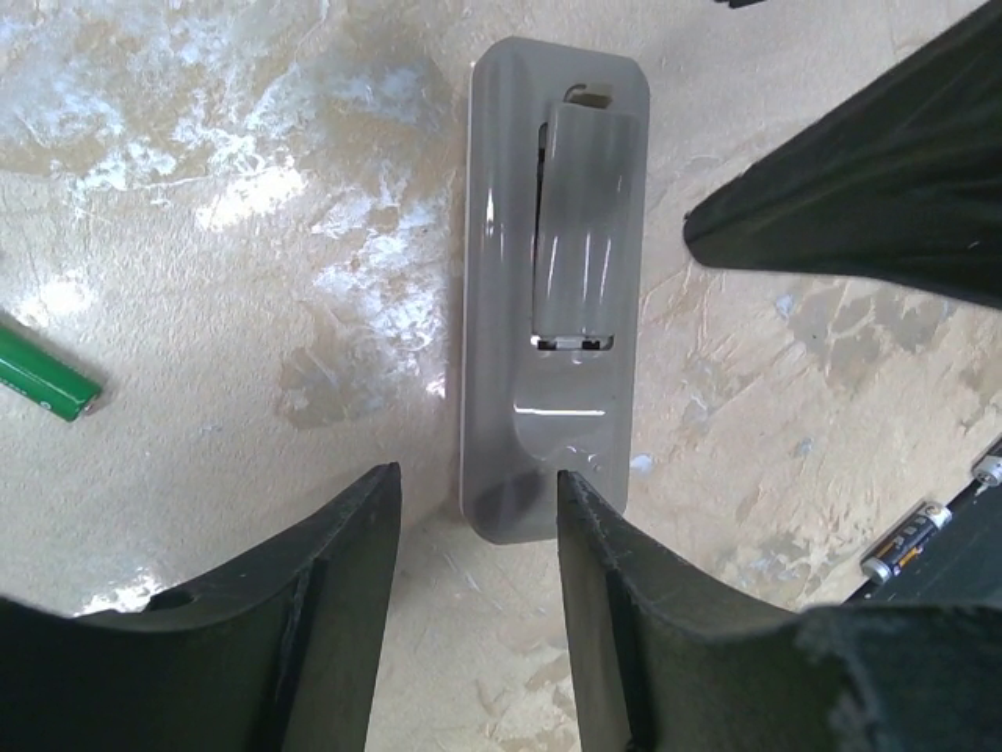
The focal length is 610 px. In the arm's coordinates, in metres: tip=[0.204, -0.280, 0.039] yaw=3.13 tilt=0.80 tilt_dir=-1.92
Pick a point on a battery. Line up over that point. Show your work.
Battery: at (899, 549)
Where the gripper would land: (460, 467)
Gap right in the picture ≈ 0.183 m
Gap up in the picture ≈ -0.051 m
Picture right, in the arm's axes = (cos(yaw), sin(yaw)) = (cos(3.13), sin(3.13)) = (-1.000, 0.012)
Picture up, in the arm's axes = (-sin(yaw), cos(yaw)) = (-0.012, -1.000)
Move = gap right × picture right + gap up × picture up = 0.183 × (-1.000, 0.012) + (-0.051) × (-0.012, -1.000) = (-0.182, 0.053) m
Goal = tip + move = (0.204, -0.280) + (-0.182, 0.053) = (0.022, -0.227) m
Distance to move = √((-0.182)² + 0.053²) = 0.190 m
Lined up before the move (within 0.02 m)? 0.190 ≥ 0.02, so no
